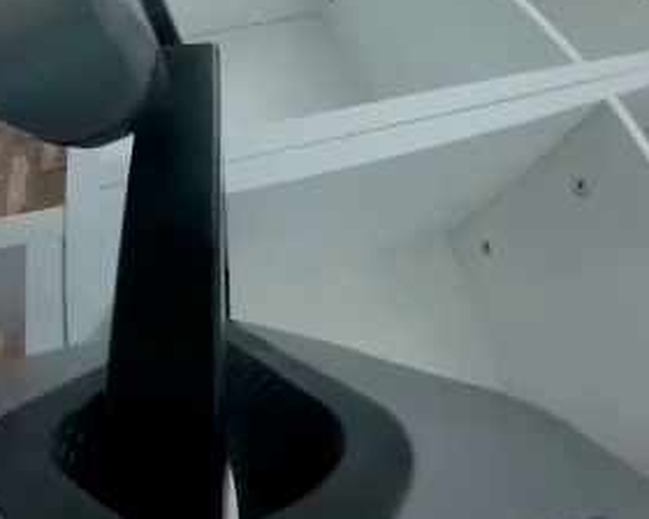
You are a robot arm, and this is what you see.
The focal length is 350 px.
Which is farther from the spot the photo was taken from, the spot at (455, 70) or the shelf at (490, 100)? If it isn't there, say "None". The spot at (455, 70)
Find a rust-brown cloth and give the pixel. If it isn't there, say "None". None
